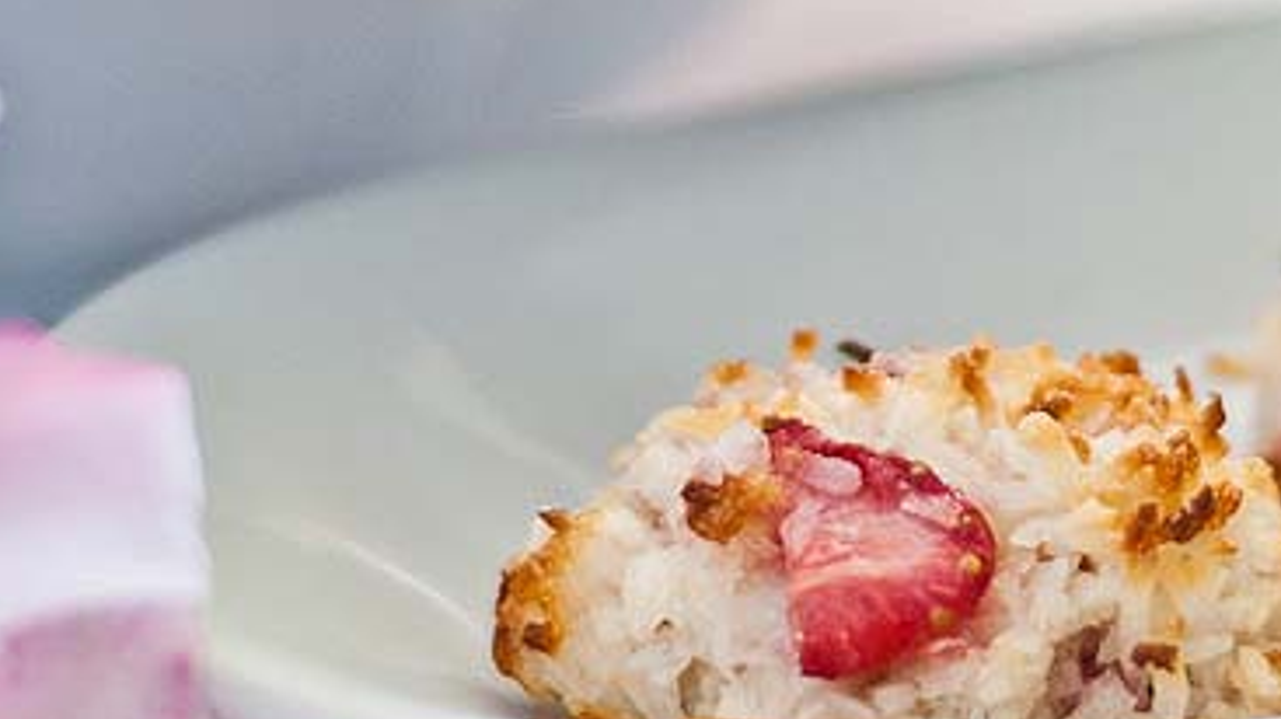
**How far would I have to move to get from point 1055,678 to point 930,249 in a straight line (centimetres)? Roughly is fine. Write numbers in words.**
Eight centimetres

**Depth reading at the red strawberry chunk at pixel 874,549 (centimetres)? Roughly is fine. Write numbers in words.**
Thirty-three centimetres

**What is the Euclidean distance between point 734,525 and point 916,500 (centimetres)? Roughly is fine. Write numbers in words.**
One centimetre

**From this vantage point, how far off is point 734,525 (centimetres)? Roughly is fine. Write numbers in words.**
Thirty-three centimetres

